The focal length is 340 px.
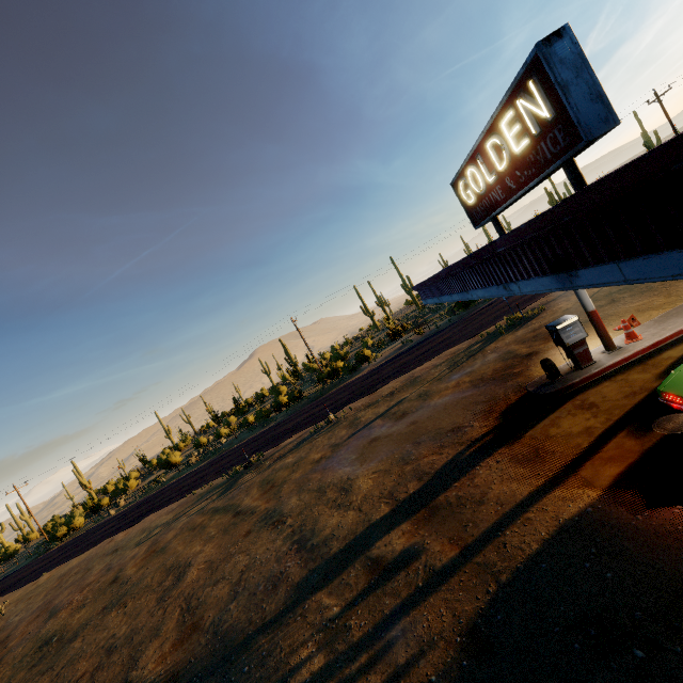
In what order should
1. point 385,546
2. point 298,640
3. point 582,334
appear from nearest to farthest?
point 298,640, point 385,546, point 582,334

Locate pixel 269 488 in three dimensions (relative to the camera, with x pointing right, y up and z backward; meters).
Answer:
(-3.41, -6.96, -16.19)

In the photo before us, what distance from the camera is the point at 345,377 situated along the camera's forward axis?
33844 mm

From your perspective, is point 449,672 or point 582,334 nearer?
point 449,672

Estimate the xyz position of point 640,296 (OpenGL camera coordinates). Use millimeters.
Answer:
(11587, 1756, -13219)

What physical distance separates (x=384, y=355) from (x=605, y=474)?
2671 cm

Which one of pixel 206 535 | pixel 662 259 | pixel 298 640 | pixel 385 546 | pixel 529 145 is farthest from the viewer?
pixel 206 535

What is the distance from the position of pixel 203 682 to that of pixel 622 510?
343 inches

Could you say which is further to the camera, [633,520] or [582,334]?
[582,334]

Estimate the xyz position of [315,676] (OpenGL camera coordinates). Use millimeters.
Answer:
(-439, -5614, -5730)

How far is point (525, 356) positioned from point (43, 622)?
25.4 m

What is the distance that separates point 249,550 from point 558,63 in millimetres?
14120

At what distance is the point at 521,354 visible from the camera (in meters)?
14.1

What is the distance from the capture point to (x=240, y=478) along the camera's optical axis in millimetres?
20359

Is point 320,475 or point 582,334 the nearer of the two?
point 582,334

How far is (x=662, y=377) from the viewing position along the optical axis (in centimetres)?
811

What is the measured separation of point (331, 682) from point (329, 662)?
1.22ft

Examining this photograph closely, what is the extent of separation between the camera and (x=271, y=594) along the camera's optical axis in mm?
8477

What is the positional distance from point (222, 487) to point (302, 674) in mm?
16710

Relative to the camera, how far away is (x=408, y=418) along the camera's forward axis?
14.6m

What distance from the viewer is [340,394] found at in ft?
89.3

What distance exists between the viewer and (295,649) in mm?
6504

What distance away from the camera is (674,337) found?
9.34 metres
